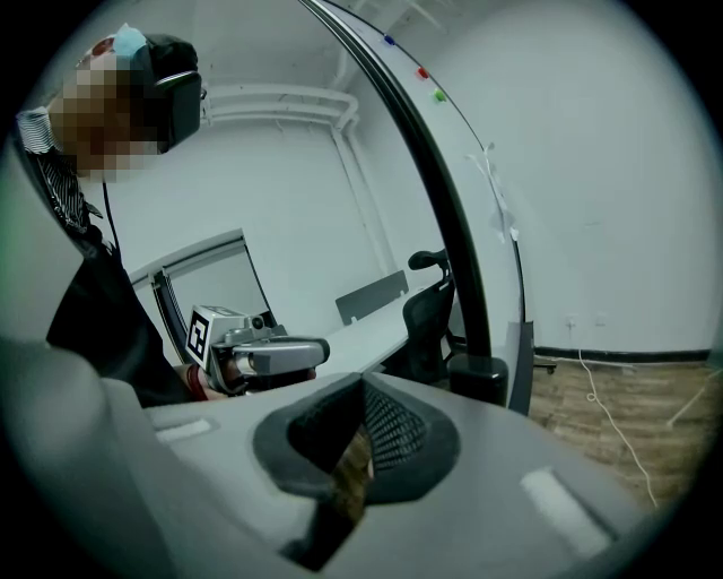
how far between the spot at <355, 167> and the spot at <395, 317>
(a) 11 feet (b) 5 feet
(b) 5 feet
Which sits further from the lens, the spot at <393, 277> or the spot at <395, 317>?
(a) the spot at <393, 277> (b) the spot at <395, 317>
(a) the spot at <393, 277>
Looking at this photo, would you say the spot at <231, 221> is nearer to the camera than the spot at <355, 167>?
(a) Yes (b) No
(a) Yes
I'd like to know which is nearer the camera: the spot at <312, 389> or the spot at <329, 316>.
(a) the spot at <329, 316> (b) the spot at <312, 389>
(b) the spot at <312, 389>
